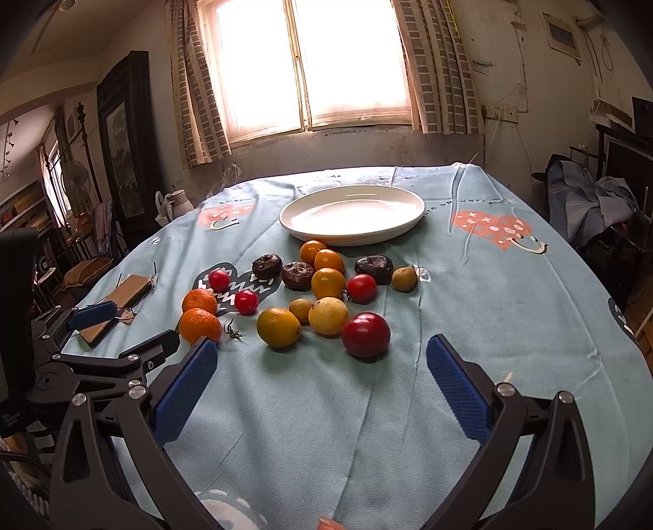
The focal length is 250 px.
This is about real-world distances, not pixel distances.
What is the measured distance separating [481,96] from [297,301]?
132.0cm

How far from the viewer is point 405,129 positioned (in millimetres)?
1054

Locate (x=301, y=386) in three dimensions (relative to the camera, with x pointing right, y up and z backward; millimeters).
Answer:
(-18, -98, -188)

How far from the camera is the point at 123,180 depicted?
1353 mm

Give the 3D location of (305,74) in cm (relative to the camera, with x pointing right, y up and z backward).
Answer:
(-9.1, 97.2, -99.8)

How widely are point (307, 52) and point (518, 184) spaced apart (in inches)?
51.50

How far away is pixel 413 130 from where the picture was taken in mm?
1049

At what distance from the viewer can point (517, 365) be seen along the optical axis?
14.9 centimetres

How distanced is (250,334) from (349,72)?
4.210 feet

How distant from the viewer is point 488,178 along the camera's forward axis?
0.539 meters

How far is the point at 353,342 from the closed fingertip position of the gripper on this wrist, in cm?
7.5

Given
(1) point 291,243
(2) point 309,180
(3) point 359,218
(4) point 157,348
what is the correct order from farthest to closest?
(2) point 309,180, (3) point 359,218, (1) point 291,243, (4) point 157,348

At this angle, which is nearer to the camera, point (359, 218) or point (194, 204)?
point (359, 218)

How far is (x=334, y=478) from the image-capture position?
11.6cm

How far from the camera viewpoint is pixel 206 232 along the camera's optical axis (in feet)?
1.635

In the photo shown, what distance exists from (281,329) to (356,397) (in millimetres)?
89

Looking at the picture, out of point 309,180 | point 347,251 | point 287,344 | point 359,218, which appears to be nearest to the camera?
point 287,344

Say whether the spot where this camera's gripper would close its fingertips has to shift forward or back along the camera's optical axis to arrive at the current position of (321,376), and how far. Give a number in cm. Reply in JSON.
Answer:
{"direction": "forward", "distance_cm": 6.5}

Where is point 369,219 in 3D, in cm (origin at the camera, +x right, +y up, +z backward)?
(8.1, 8.3, -43.5)

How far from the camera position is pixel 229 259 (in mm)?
395

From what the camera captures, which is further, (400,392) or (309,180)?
(309,180)

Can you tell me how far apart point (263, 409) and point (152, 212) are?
5.709ft

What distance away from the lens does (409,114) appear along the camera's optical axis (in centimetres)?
100.1

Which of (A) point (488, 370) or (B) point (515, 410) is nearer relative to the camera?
(B) point (515, 410)

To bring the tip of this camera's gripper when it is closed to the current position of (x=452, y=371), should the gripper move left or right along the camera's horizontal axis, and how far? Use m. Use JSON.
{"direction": "right", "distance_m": 0.050}

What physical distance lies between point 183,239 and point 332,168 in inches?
38.13

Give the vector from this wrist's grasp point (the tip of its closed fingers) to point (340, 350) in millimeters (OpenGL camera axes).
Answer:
(15, -38, -86)
